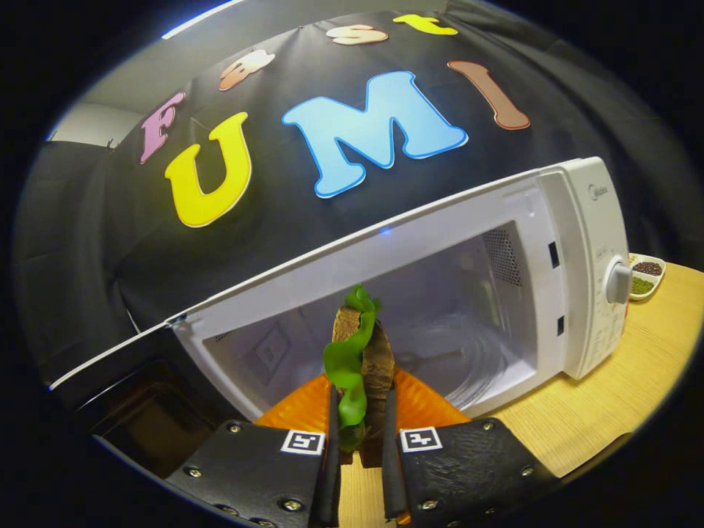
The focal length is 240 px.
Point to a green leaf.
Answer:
[345,363]

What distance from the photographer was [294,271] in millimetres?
146

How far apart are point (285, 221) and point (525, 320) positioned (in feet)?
1.53

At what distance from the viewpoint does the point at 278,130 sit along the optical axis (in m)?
0.46

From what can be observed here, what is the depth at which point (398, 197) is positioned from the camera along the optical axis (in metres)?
0.45

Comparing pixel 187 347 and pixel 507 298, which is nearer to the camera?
pixel 187 347

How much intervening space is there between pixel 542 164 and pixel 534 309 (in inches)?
20.31

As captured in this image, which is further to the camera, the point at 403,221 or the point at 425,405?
the point at 403,221

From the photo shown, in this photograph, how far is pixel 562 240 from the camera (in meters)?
0.13

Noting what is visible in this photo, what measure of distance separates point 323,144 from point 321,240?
0.780 ft

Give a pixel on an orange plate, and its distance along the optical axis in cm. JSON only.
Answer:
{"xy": [424, 407], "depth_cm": 8.4}

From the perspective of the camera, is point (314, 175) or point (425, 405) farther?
point (314, 175)

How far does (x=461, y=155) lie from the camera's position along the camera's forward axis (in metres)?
0.42

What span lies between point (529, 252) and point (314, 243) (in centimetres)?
41.1

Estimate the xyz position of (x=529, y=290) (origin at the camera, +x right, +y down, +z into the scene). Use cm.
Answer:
(14.3, 2.3, 15.5)

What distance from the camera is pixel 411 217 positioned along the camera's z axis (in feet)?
0.45

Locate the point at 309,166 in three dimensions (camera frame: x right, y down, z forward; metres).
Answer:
(-0.090, -0.237, 0.464)

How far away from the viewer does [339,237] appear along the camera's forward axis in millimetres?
486

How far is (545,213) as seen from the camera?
132 mm
